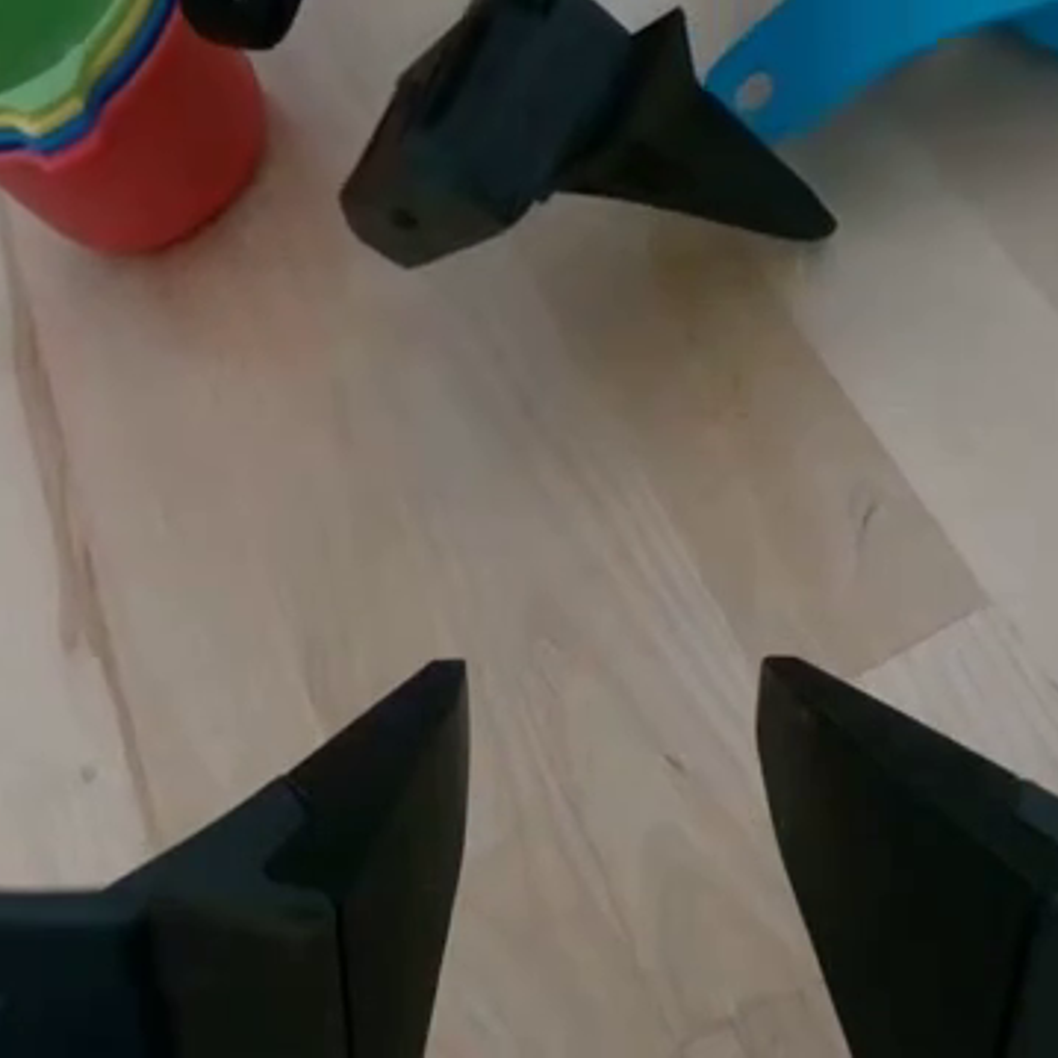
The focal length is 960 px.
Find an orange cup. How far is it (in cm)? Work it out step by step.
Location: (154, 172)
Edge pixels: (15, 200), (257, 90)
Size in pixels = √((257 - 15)² + (200 - 90)²) = 266 px
True size ≈ 7.2 cm
Depth = focal length · true size / size in pixels = 960 · 7.2 / 266 = 26.0 cm
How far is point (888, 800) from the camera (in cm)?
7.4
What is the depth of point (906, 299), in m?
0.213
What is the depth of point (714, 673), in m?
0.198
